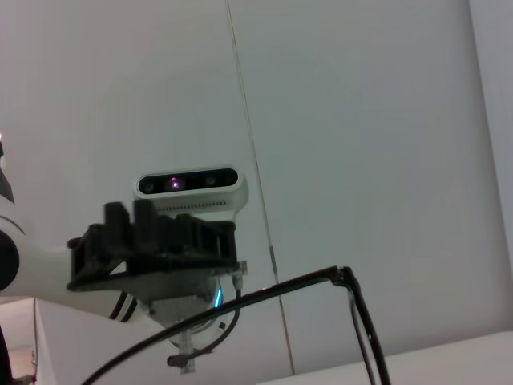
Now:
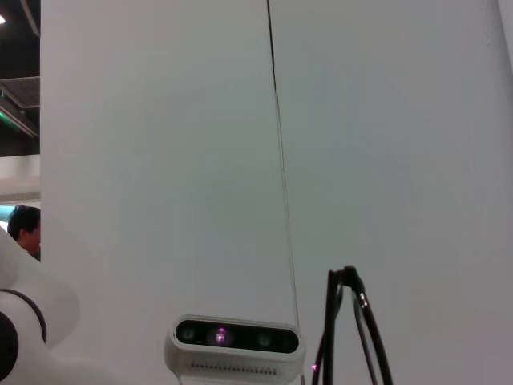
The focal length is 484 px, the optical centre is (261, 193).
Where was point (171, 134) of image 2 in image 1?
[117, 19]
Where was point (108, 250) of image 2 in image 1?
[72, 145]
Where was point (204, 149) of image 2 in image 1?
[154, 34]
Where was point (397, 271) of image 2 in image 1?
[349, 141]
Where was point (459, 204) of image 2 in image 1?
[406, 73]
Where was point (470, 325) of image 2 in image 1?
[414, 183]
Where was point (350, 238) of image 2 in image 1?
[306, 114]
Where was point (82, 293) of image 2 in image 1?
[55, 188]
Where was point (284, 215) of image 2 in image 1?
[242, 97]
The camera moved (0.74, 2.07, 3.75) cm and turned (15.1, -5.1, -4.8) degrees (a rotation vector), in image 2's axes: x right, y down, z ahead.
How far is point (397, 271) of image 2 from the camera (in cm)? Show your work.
Same point in image 1: (349, 141)
Lens distortion: small
Without the rotation = (349, 141) rotated by (-15.1, 5.1, 4.8) degrees = (394, 279)
Disparity in y = 279 − 271 = 8 px, too small to triangulate
Estimated depth ≈ 76.4 cm
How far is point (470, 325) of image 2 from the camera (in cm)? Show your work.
Same point in image 1: (414, 183)
Lens distortion: small
Without the rotation = (414, 183) rotated by (-15.1, 5.1, 4.8) degrees = (464, 331)
Disparity in x = 464 − 470 = -6 px, too small to triangulate
Estimated depth ≈ 74.2 cm
